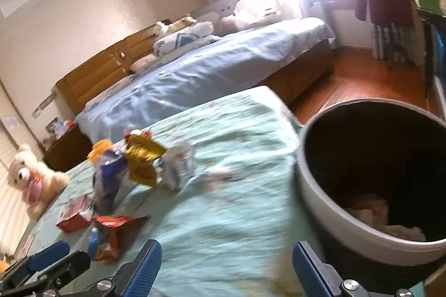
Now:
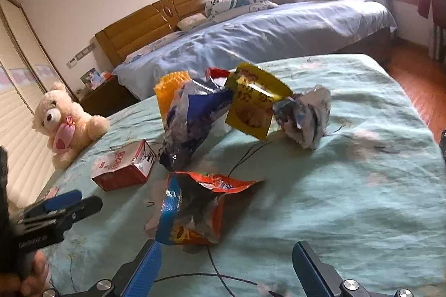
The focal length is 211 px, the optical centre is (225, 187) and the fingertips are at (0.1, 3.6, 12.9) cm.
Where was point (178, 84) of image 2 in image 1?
[101, 153]
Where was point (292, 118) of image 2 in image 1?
[164, 170]
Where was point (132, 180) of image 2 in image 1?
[81, 224]
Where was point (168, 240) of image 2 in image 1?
[95, 258]
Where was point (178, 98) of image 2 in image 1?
[97, 166]
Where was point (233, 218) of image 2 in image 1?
[130, 242]
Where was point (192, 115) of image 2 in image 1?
[104, 178]
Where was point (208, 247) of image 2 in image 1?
[116, 260]
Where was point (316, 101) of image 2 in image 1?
[171, 157]
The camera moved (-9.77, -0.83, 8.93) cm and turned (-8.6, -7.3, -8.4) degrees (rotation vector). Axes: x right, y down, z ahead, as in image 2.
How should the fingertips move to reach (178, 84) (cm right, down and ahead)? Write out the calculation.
In image 1: (101, 153)
Lens distortion: too large to triangulate
Depth by eye ≈ 23.9 cm
Right of the camera ≈ -5.9 cm
Down from the camera ≈ -12.9 cm
Offset = (right, down, depth) - fingertips = (-5.9, -12.9, 23.9) - (0.1, 3.6, 12.9) = (-6.0, -16.5, 11.0) cm
Is that point where the fingertips would close? no
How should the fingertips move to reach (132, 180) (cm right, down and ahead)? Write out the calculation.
In image 1: (81, 224)
Lens distortion: too large to triangulate
Depth by eye ≈ 24.1 cm
Right of the camera ≈ -11.4 cm
Down from the camera ≈ -0.8 cm
Offset = (right, down, depth) - fingertips = (-11.4, -0.8, 24.1) - (0.1, 3.6, 12.9) = (-11.5, -4.4, 11.2) cm
Is that point where the fingertips would close? no
